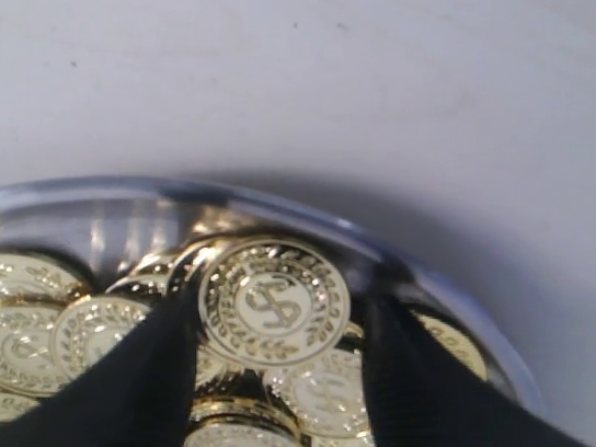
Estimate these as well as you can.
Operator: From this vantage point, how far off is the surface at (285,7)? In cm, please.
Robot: ~9.8cm
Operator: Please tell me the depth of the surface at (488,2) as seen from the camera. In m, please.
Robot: ~0.099m
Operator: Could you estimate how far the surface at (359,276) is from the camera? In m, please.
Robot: ~0.122m
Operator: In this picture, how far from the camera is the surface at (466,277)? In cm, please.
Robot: ~13.1cm
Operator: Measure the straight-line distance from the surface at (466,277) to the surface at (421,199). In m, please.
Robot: ~0.025m
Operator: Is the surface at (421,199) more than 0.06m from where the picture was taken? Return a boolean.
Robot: True
